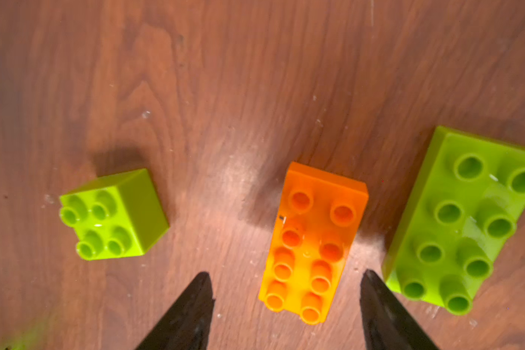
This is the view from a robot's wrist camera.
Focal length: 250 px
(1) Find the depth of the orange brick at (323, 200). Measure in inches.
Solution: 3.6 inches.
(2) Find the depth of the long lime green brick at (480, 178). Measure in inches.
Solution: 3.2 inches.
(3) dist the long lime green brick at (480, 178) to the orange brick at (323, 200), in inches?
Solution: 2.0 inches.
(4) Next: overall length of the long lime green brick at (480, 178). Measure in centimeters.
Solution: 6.2 centimeters.
